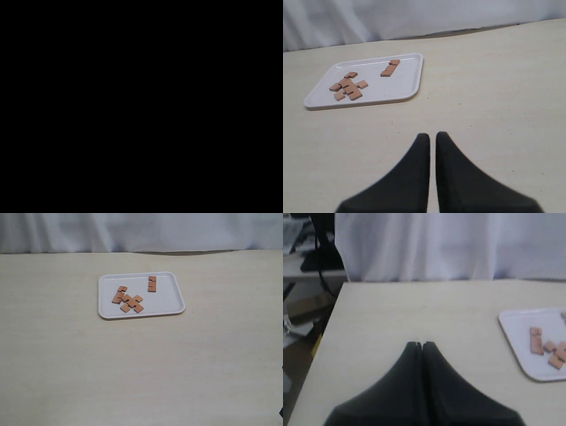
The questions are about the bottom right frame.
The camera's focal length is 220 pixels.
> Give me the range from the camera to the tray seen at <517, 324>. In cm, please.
About 56.0 cm.
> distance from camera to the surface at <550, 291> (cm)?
Roughly 67.0 cm from the viewpoint.
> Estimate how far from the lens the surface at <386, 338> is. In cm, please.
53.3 cm from the camera.
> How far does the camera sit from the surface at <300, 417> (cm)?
Its depth is about 39.4 cm.
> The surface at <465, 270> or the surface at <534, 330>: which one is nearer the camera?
That would be the surface at <534, 330>.
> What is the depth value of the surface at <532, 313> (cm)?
Roughly 58.9 cm from the viewpoint.
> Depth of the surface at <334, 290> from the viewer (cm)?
Maybe 83.3 cm.
